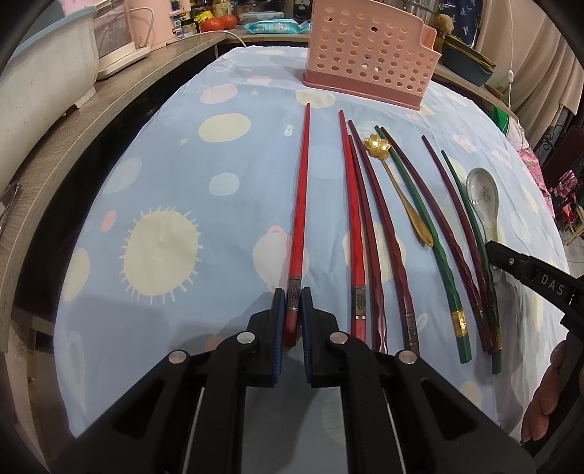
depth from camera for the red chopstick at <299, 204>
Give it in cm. Roughly 15.6 cm
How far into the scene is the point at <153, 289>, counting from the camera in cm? Roughly 12.0 cm
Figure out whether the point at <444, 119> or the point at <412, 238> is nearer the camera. The point at <412, 238>
